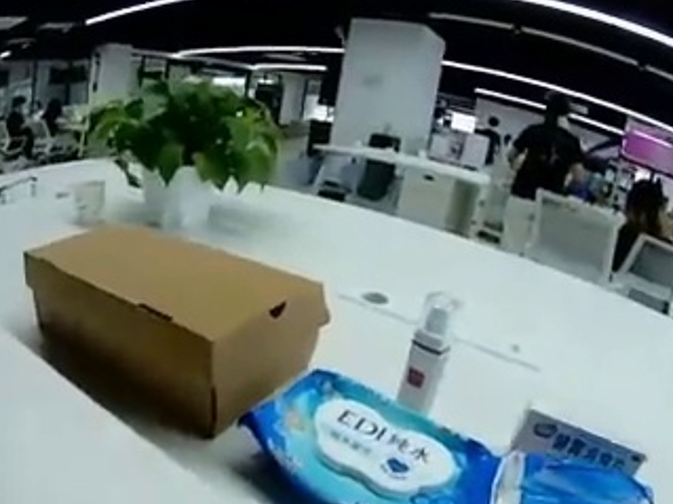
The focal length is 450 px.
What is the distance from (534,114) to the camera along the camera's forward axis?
5.722 meters

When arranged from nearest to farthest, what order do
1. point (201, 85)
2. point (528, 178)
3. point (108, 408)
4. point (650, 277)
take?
1. point (108, 408)
2. point (201, 85)
3. point (650, 277)
4. point (528, 178)

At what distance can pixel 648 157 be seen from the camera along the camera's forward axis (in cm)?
271.3

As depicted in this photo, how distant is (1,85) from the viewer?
15.237ft

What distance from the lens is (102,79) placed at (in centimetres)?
546.1

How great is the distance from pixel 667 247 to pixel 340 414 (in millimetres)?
2456

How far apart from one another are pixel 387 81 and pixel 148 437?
5981 mm

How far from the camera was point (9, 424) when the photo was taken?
0.276 metres

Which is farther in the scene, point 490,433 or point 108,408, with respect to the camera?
point 490,433

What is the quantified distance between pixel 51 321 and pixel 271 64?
20.508 feet

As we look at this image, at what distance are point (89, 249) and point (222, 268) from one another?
0.156 metres

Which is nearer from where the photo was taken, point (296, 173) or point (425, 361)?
point (425, 361)

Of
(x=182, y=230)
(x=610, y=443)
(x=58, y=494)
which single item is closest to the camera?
(x=58, y=494)

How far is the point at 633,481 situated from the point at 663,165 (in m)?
3.396

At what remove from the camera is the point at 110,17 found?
5.104 meters

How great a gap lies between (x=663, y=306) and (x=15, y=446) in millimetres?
2953

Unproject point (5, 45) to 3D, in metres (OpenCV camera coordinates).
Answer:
(-4.487, -3.220, 4.510)

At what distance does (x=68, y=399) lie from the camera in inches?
12.78

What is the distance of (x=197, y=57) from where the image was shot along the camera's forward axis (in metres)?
5.879

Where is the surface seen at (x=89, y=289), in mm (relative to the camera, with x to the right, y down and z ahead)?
(-214, 25, 346)

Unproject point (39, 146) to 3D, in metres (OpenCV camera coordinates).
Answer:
(-3.770, -1.571, 4.764)

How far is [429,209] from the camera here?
331.4 cm

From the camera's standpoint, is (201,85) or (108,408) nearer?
(108,408)
